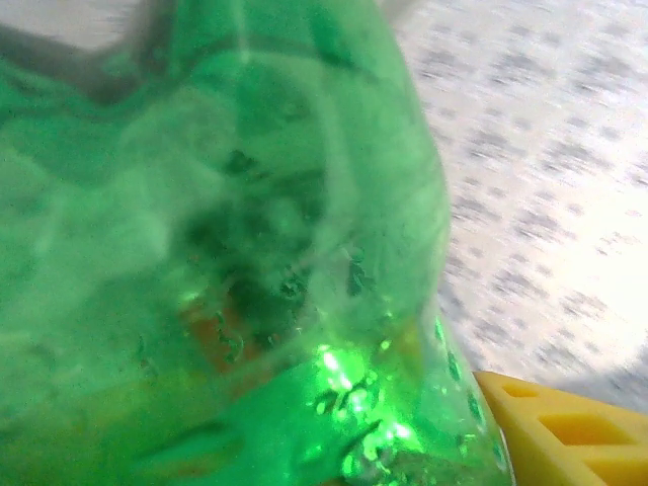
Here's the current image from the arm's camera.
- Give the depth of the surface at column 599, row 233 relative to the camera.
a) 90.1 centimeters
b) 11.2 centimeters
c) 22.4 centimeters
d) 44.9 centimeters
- d
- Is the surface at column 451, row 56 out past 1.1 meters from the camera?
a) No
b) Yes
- a
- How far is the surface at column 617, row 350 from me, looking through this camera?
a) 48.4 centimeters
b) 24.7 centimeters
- a
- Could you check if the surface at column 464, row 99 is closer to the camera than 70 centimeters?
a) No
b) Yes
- b
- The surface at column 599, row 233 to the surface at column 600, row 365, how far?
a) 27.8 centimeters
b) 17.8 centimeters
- b
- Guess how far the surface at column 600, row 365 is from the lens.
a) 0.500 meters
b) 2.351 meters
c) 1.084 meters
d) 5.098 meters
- a
